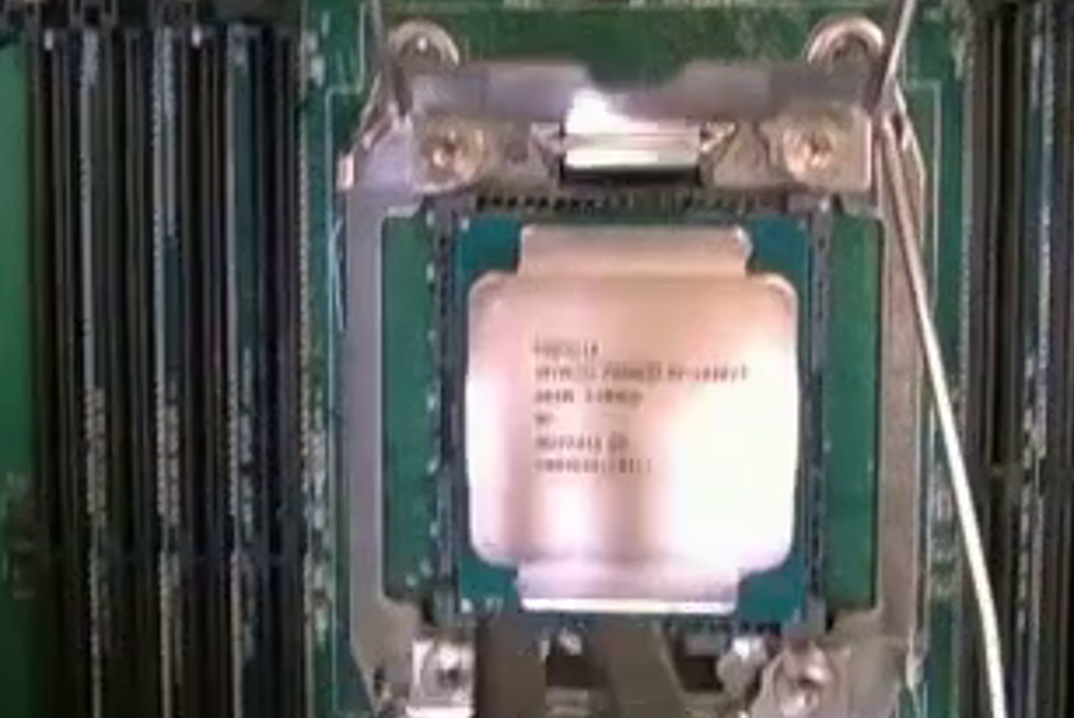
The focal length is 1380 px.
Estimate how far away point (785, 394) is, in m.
0.175
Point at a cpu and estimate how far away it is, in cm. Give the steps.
Position in the image: (634, 415)
Edge pixels: (463, 418), (799, 418)
Size in the image = 799 − 463 = 336 px
Real size ≈ 4.3 cm
Depth = focal length × real size / size in the image = 1380 × 4.3 / 336 = 17.7 cm
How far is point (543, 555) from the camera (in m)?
0.180
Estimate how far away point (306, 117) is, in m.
0.186
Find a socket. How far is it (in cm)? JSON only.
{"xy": [390, 474], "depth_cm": 18.5}
